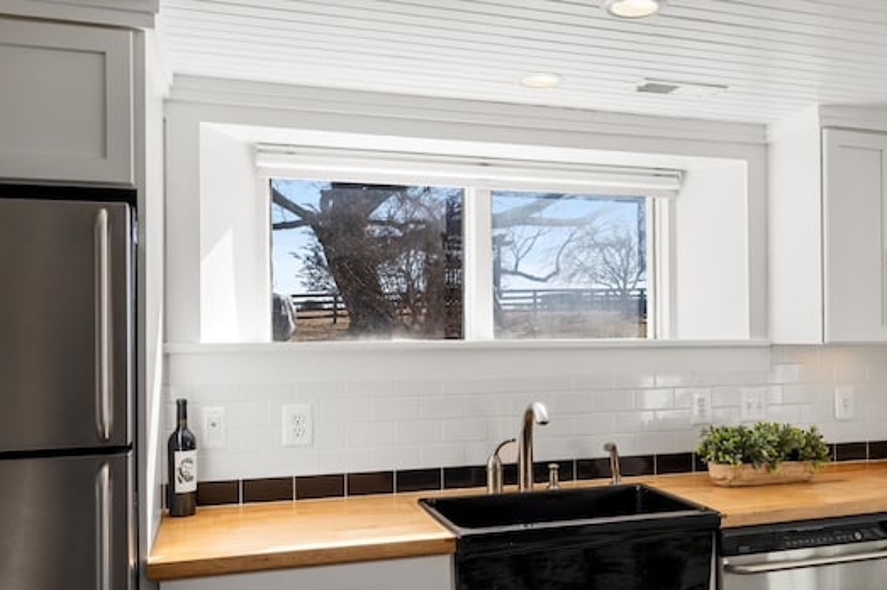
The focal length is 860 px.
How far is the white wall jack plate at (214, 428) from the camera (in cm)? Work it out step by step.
Endpoints: (213, 406), (213, 449)
True size ≈ 13.2 cm
Size in the image = 449 - 406 = 43 px
Distance from the camera = focal length · true size / size in the image = 860 · 13.2 / 43 = 264.0 cm
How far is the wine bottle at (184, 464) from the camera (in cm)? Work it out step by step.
Endpoints: (183, 398), (181, 516)
True size ≈ 34.3 cm
Size in the image = √((183 - 181)² + (516 - 398)²) = 118 px
Distance from the camera = focal length · true size / size in the image = 860 · 34.3 / 118 = 250.0 cm
